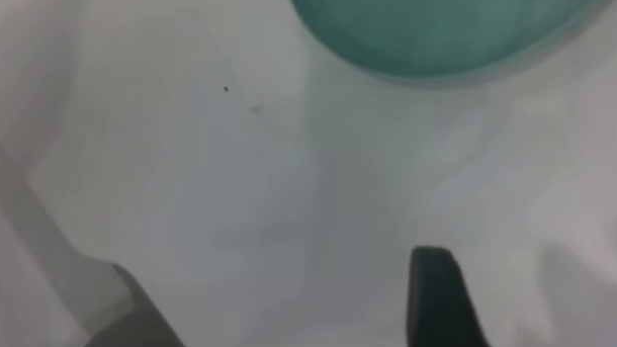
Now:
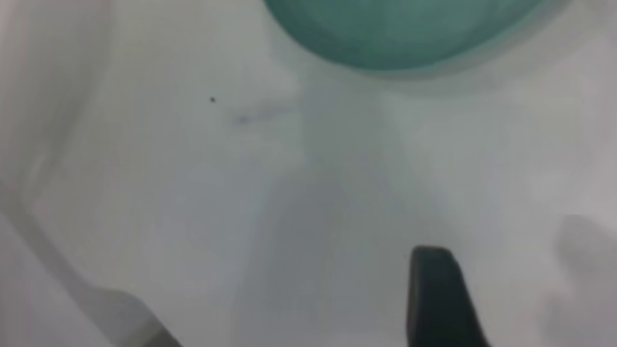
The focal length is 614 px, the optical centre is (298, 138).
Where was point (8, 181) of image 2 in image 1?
[8, 147]
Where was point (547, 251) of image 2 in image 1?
[542, 264]
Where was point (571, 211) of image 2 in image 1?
[569, 229]
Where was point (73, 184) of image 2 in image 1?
[75, 156]
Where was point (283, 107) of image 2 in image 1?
[297, 102]
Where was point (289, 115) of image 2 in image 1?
[303, 111]
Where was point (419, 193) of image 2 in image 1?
[423, 198]
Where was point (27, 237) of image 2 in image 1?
[22, 203]
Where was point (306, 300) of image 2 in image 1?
[301, 291]
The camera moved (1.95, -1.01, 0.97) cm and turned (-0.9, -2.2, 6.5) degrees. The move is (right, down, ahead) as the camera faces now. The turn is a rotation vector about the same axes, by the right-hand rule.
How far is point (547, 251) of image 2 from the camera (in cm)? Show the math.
In image 1: (542, 264)
Lens distortion: small
With the camera's turn undone = (542, 264) rotated by (0.9, 2.2, -6.5) degrees = (581, 226)
Parallax in x = 581 - 547 = 34 px
Pixels from centre = 581 - 298 = 283 px
Depth = (focal length * move right - pixels from centre * move ahead) / parallax = (614 * 1.95 - 283 * 0.97) / 34 = (1197.3 - 274.51) / 34 = 922.79 / 34 = 27.1 cm
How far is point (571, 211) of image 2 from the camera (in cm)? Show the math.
In image 1: (569, 229)
Lens distortion: small
With the camera's turn undone = (569, 229) rotated by (0.9, 2.2, -6.5) degrees = (605, 188)
Parallax in x = 605 - 571 = 34 px
Pixels from centre = 605 - 298 = 307 px
Depth = (focal length * move right - pixels from centre * move ahead) / parallax = (614 * 1.95 - 307 * 0.97) / 34 = (1197.3 - 297.79) / 34 = 899.51 / 34 = 26.5 cm
